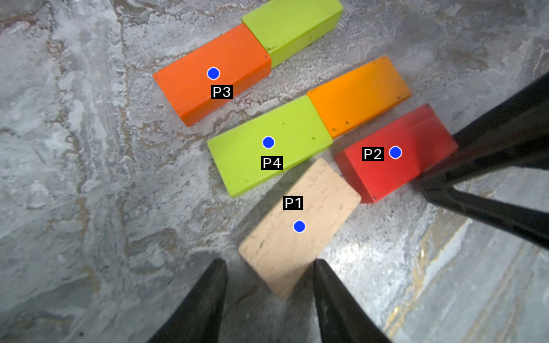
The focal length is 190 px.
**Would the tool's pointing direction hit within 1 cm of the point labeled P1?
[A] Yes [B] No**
[B] No

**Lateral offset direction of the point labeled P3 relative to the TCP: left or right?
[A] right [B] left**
[B] left

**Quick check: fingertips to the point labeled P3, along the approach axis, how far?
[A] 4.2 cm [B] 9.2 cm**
[A] 4.2 cm

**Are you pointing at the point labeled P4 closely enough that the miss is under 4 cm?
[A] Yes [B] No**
[B] No

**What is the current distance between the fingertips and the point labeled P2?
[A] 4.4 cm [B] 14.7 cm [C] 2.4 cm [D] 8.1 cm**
[D] 8.1 cm

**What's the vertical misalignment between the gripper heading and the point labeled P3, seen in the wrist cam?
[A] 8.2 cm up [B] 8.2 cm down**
[A] 8.2 cm up

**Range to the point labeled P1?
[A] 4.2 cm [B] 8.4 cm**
[B] 8.4 cm

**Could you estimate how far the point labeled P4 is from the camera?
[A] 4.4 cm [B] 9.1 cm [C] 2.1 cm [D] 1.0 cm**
[B] 9.1 cm

